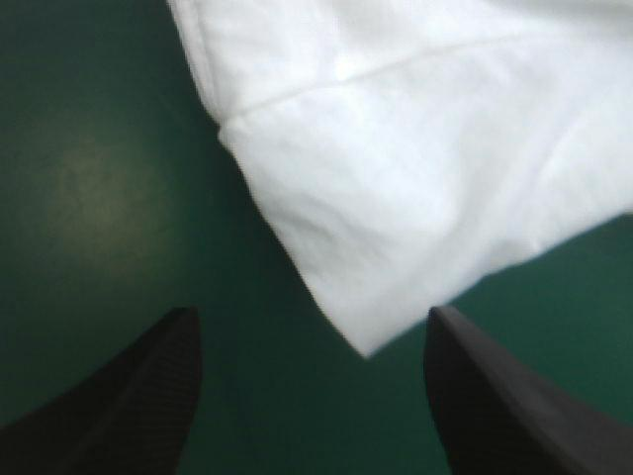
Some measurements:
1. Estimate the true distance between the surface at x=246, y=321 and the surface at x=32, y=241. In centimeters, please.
7.7 centimeters
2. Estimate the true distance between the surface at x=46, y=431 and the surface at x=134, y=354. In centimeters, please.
2.4 centimeters
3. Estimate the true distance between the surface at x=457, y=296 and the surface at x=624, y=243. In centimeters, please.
6.1 centimeters
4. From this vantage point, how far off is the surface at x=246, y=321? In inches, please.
6.8 inches
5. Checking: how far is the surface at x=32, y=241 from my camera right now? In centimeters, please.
16.5 centimeters
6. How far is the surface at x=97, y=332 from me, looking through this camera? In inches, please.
6.9 inches
